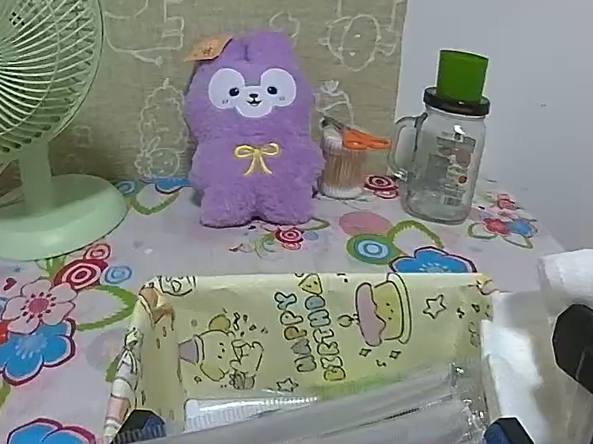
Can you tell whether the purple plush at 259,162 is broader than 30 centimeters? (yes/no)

No

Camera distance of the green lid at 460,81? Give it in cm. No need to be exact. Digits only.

47

